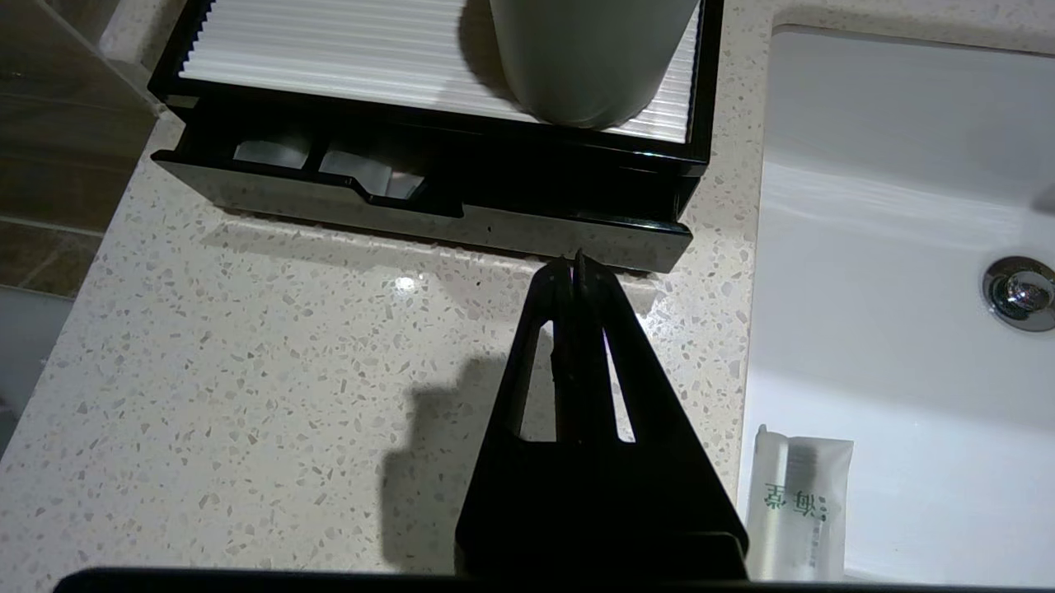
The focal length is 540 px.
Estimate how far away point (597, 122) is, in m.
0.19
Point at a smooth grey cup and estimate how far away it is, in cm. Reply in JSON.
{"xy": [583, 48], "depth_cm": 15.1}
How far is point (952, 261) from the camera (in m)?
0.39
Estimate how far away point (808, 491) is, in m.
0.21
